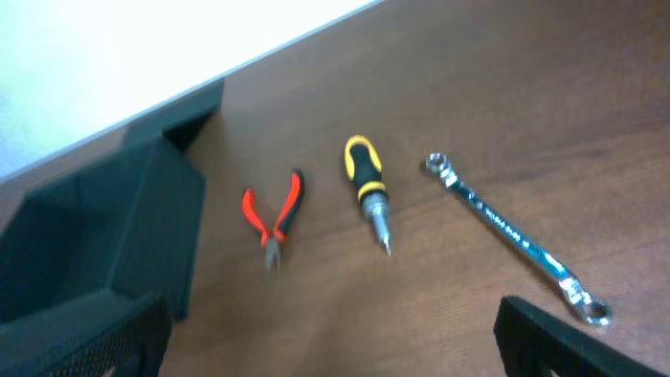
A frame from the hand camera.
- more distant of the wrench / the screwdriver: screwdriver
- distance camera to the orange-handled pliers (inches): 12.3
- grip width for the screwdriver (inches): 0.9
